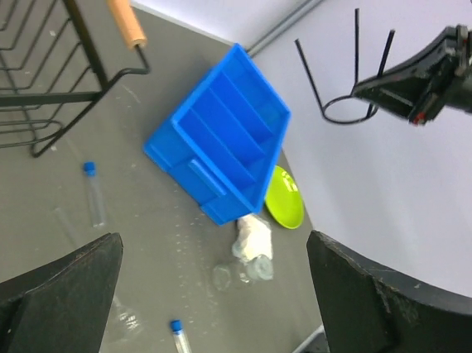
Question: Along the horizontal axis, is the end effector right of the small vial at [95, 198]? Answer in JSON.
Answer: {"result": true}

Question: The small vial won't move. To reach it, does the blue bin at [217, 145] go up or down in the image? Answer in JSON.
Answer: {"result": "down"}

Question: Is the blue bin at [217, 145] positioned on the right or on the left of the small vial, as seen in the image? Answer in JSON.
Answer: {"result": "right"}

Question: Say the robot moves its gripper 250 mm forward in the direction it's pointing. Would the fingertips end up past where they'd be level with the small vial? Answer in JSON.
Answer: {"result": true}

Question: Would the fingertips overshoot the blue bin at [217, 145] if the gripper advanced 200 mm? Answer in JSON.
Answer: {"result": false}

